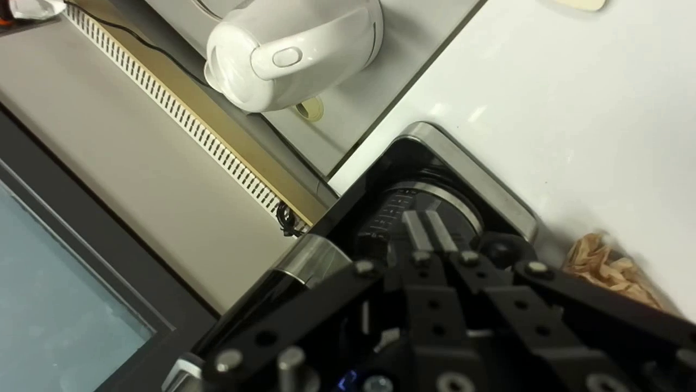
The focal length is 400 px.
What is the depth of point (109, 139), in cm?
69.6
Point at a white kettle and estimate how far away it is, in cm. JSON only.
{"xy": [289, 45], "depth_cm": 43.1}
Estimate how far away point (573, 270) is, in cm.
40.9
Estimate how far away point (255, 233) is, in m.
0.717
